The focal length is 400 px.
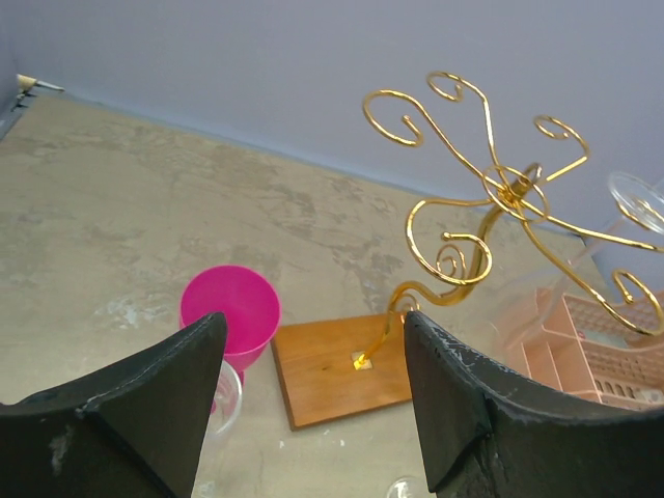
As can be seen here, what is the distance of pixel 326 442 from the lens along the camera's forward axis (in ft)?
1.492

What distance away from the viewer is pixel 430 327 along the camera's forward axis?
124mm

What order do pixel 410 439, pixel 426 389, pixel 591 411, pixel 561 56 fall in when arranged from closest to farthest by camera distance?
pixel 591 411 < pixel 426 389 < pixel 410 439 < pixel 561 56

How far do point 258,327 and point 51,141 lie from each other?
0.446 metres

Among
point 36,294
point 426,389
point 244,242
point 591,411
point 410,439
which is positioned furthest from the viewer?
point 244,242

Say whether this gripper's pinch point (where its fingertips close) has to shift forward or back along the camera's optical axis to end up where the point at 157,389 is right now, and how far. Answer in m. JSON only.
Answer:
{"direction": "back", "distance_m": 0.060}

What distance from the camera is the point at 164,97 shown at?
0.662 meters

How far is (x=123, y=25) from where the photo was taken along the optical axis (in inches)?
22.64

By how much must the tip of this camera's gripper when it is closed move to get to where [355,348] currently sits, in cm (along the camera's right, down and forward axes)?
(3.1, 9.8, 37.0)

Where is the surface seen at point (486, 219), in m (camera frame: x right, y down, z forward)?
(0.117, -0.026, 0.316)

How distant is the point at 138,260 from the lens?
504mm

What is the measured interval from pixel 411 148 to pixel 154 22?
0.463m

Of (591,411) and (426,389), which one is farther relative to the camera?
(426,389)

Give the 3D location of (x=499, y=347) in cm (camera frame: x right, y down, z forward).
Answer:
(25.8, 15.0, 63.8)

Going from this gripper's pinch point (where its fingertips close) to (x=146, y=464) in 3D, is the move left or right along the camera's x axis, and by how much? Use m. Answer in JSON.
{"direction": "left", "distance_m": 0.032}

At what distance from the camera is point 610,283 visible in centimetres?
86.4

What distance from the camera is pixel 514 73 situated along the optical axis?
647 millimetres

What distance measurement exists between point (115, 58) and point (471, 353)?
0.708 m

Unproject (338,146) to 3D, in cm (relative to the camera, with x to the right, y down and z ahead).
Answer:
(0.3, -19.7, 75.1)

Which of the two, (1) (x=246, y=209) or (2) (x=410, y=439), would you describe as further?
(1) (x=246, y=209)

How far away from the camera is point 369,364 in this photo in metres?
0.513

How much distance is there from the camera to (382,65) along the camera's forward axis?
63.2 centimetres

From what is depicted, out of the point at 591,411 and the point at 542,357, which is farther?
the point at 542,357

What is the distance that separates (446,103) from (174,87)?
0.452 meters

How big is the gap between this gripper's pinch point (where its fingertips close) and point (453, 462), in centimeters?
7.2

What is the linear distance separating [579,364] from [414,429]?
0.261 meters

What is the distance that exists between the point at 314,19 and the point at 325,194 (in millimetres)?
268
